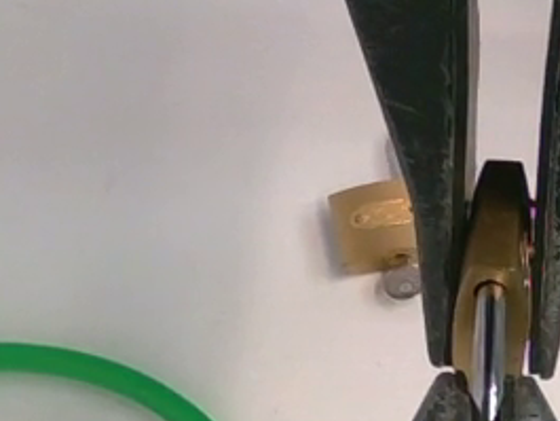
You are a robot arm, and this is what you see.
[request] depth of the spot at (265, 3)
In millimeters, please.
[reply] Roughly 536 millimeters from the viewpoint.
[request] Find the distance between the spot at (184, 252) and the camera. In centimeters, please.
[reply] Its depth is about 45.8 centimeters.
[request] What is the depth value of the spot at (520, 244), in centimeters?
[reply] The depth is 14.8 centimeters.
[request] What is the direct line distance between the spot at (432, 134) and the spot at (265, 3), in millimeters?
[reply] I get 406 millimeters.
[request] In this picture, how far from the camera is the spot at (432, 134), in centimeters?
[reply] It's roughly 14.5 centimeters from the lens.
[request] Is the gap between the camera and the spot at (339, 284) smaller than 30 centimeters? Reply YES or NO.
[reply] NO.
